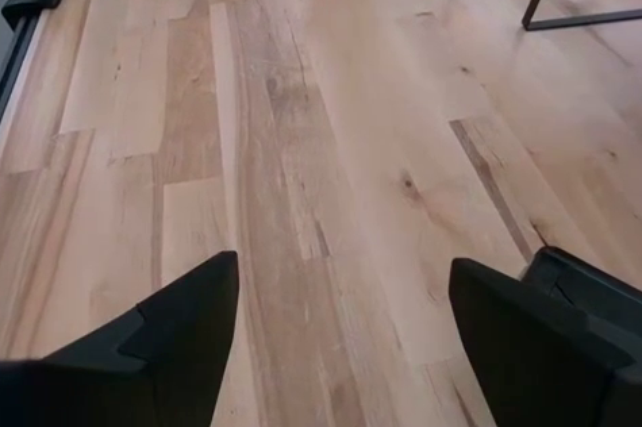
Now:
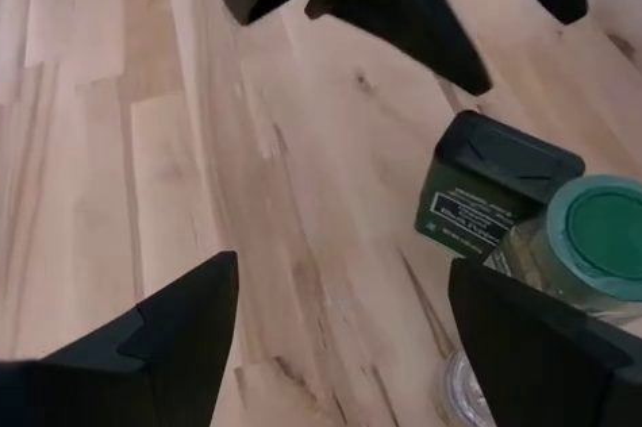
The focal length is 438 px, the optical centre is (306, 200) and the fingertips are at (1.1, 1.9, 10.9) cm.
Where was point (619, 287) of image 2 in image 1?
out of view
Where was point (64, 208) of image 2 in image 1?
[80, 291]
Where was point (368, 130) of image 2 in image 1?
[416, 240]
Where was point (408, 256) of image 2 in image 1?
[462, 390]
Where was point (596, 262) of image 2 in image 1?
out of view
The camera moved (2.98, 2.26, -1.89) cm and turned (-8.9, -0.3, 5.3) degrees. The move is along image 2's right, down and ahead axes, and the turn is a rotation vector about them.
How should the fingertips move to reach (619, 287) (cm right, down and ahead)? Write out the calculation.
Same point in image 1: out of view, so can't triangulate
Depth ≈ 13.2 cm
Right of the camera ≈ 9.6 cm
Down from the camera ≈ 2.6 cm
From the fingertips = (right, down, depth) − fingertips = (9.6, 2.6, 13.2) − (1.1, 1.9, 10.9) = (8.5, 0.7, 2.3) cm
If I closed now, would that point be between the fingertips? no
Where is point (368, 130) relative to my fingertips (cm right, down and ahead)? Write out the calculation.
Same point in image 1: (416, 240)
Lens distortion: small
Corrected for the turn = (416, 240) rotated by (8.9, 0.3, -5.3) degrees = (418, 161)
Shift in x = 418 − 368 = 50 px
Pixels from centre = 418 − 306 = 112 px
Depth = (focal length × move right − pixels from centre × move ahead) / shift = (438 × 2.98 − 112 × (-1.89)) / 50 = (1305.24 − (-211.68)) / 50 = 1516.92 / 50 = 30.3 cm
Right of the camera = (x − centre x) × depth / focal length = (368 − 306) × 30.3 / 438 = 4.3 cm
Down from the camera = (y − centre y) × depth / focal length = (130 − 200) × 30.3 / 438 = -4.8 cm
From the fingertips = (right, down, depth) − fingertips = (4.3, -4.8, 30.3) − (1.1, 1.9, 10.9) = (3.2, -6.7, 19.4) cm
If I closed now, would that point be between the fingertips? no
